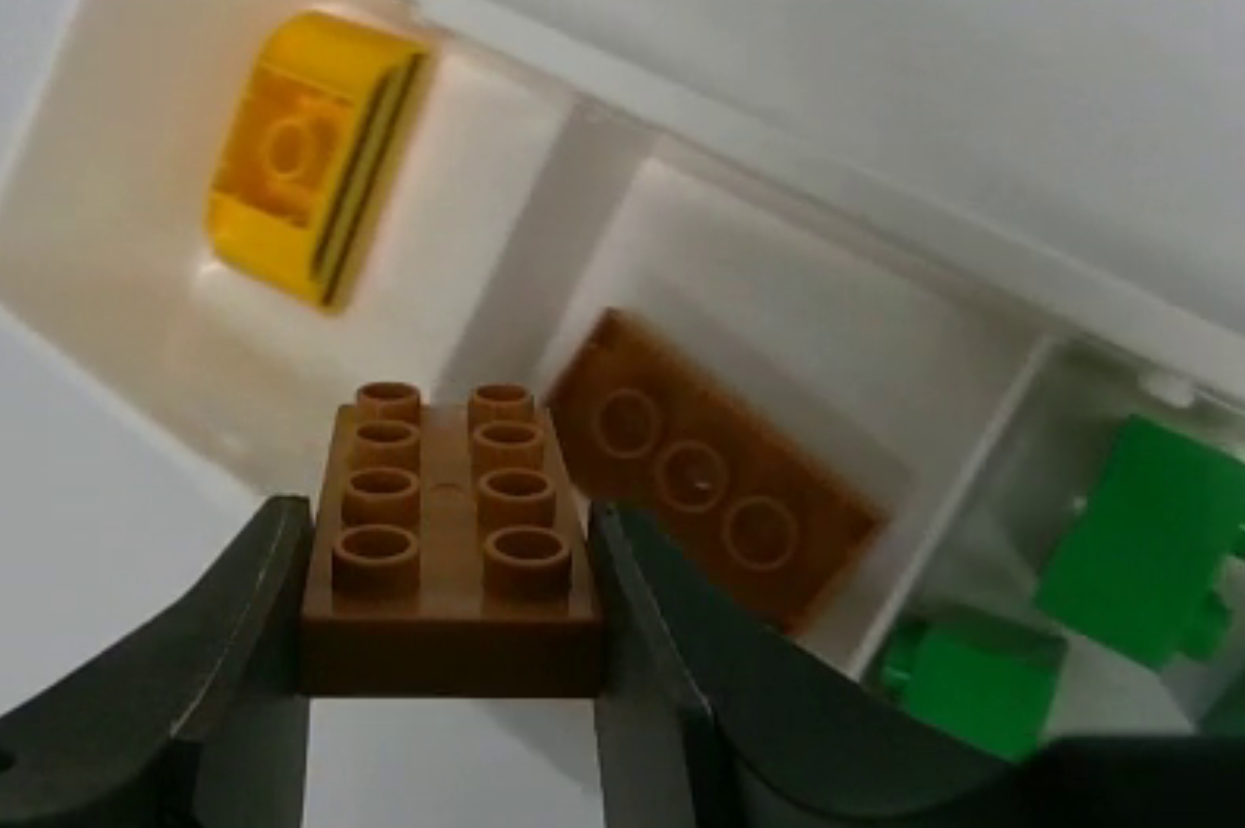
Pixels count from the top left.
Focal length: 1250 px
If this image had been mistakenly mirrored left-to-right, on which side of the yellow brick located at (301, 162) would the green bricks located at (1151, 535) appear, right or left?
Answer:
left
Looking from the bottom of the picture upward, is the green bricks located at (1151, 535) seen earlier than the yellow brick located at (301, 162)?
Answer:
yes
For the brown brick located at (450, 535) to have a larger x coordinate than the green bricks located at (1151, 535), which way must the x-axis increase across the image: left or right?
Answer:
left
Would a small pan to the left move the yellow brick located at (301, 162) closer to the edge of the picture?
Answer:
no
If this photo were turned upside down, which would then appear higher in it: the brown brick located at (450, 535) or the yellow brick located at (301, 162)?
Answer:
the brown brick
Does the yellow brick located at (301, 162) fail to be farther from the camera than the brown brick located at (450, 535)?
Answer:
no
